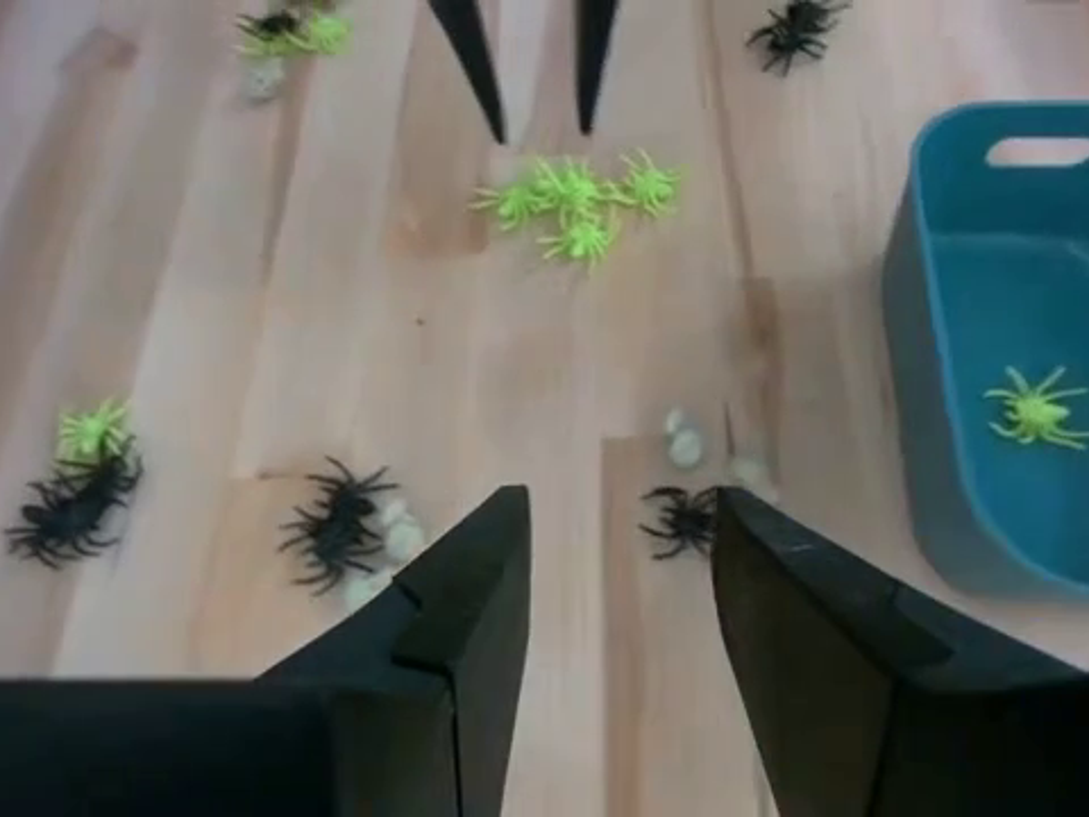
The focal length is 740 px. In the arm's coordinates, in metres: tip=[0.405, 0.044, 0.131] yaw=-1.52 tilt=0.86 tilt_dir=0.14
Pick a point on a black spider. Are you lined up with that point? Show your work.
Black spider: pixel (681, 520)
Spot straight below the gripper: (644, 668)
Offset right in the picture ~ 0.014 m
Offset up in the picture ~ 0.044 m
Picture right, in the arm's axes = (cos(yaw), sin(yaw)) = (cos(-1.52), sin(-1.52)) = (0.051, -0.999)
Picture up, in the arm's axes = (-sin(yaw), cos(yaw)) = (0.999, 0.051)
Move = offset right * picture right + offset up * picture up = 0.014 * (0.051, -0.999) + 0.044 * (0.999, 0.051) = (0.045, -0.012) m
New position = tip + move = (0.405, 0.044) + (0.045, -0.012) = (0.450, 0.032) m
Distance to move = sqrt(0.045**2 + (-0.012)**2) = 0.047 m
Lined up (within 0.02 m)? 0.047 >= 0.02, so no
